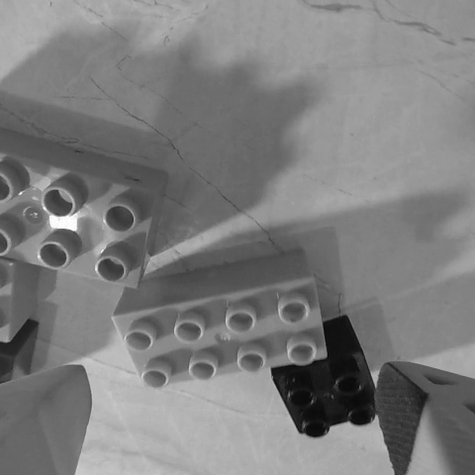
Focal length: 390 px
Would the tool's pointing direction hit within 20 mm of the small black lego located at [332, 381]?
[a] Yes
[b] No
b
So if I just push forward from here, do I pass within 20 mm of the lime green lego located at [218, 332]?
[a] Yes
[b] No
a
